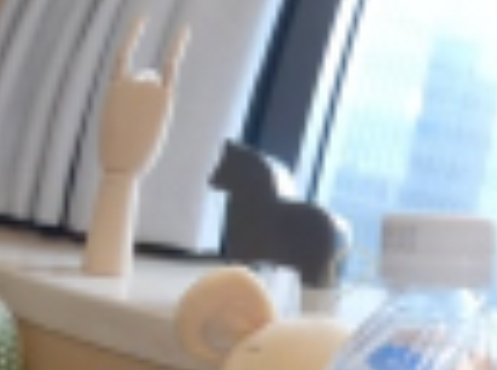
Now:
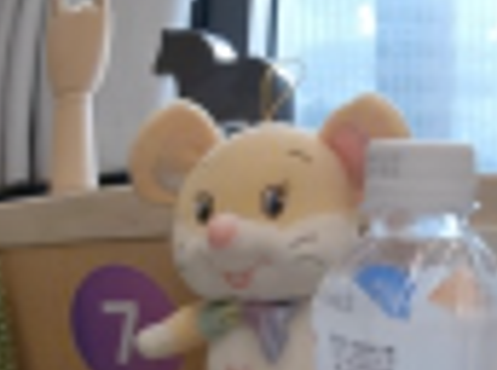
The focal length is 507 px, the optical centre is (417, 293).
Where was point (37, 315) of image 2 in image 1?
out of view
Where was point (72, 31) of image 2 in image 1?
[131, 103]
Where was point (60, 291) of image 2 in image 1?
out of view
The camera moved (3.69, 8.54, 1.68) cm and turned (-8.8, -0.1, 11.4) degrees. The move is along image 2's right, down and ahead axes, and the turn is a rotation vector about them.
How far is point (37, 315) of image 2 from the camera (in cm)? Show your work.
In image 1: out of view, so can't triangulate
Depth: about 37.2 cm
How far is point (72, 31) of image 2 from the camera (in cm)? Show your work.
In image 1: (131, 103)
Lens distortion: too large to triangulate
Depth: about 38.9 cm
